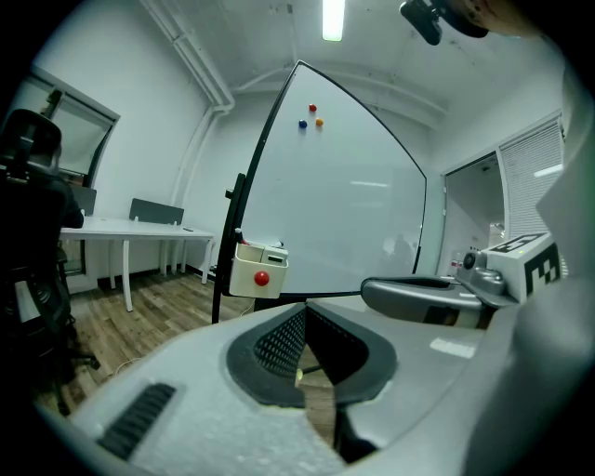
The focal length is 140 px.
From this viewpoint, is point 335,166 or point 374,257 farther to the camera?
point 374,257

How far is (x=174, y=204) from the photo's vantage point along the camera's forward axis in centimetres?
169.5

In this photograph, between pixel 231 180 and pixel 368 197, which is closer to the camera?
pixel 368 197

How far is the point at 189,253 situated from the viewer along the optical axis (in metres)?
1.951

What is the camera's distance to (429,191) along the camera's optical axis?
1576 millimetres

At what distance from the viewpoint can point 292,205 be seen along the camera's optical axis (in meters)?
0.402

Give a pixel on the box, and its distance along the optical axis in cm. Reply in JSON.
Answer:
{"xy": [257, 270], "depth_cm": 28.0}

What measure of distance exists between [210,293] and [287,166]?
1.941 meters

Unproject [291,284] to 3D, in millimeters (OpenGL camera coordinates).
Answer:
(-29, -156, -426)

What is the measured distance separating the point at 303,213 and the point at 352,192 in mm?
225

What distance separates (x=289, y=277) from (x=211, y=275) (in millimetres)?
2059

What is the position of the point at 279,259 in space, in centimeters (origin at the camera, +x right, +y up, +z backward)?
(-4.7, -5.3, -30.0)

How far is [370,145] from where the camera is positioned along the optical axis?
52.8cm

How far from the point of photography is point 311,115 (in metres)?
0.394

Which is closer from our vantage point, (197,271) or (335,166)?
(335,166)

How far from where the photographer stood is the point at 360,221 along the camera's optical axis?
1.741ft

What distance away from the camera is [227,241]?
33.1cm

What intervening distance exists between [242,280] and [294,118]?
0.488 meters
